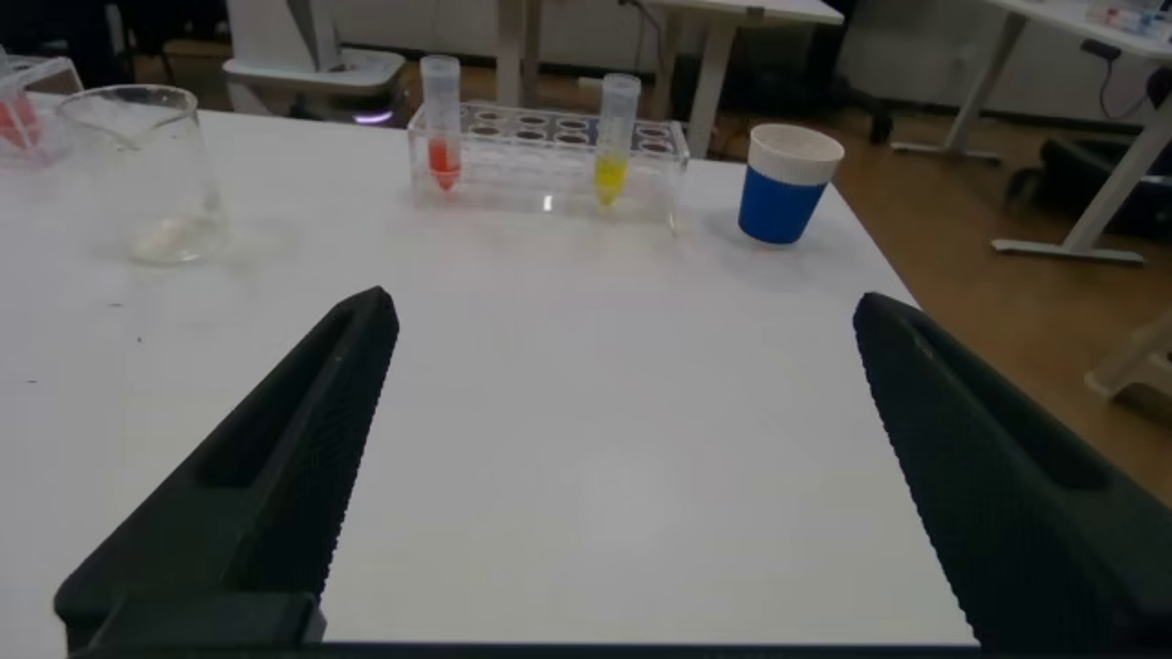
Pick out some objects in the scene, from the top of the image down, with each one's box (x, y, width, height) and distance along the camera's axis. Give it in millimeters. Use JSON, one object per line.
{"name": "tube with red liquid", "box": [421, 55, 40, 137], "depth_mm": 475}
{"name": "tube with yellow liquid", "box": [595, 73, 46, 134], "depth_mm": 473}
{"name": "clear glass beaker", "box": [59, 84, 168, 181], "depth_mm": 385}
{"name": "clear plastic tube rack", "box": [408, 103, 281, 126], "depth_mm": 539}
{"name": "white table", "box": [0, 113, 972, 544], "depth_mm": 358}
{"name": "blue and white paper cup", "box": [738, 124, 106, 121], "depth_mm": 489}
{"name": "white plastic stool", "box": [1086, 311, 86, 88], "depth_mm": 1478}

